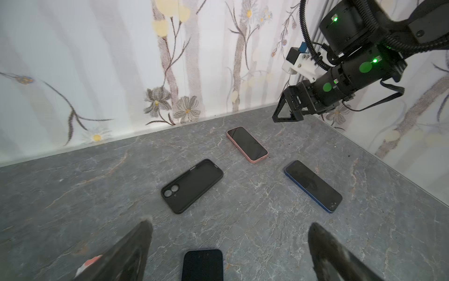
Question: Sliding the blue phone @ x=326, y=196 straight sideways in the image until it meets the bare black phone @ x=203, y=261, which direction would it travel: left or right?
Answer: left

Question: Comparing closeness to the camera, which of these claims is accurate: the bare black phone @ x=203, y=261 is nearer or the blue phone @ x=326, y=196 is nearer?
Answer: the bare black phone is nearer

Question: Taking rightward in the camera view as positive, is the sideways position of the bare black phone @ x=203, y=261 minus that of the gripper positive or negative?
Answer: negative

Question: On a round trip from its current spot to the blue phone @ x=326, y=196 and back, does the gripper's return leg head left in the camera view?
Answer: yes

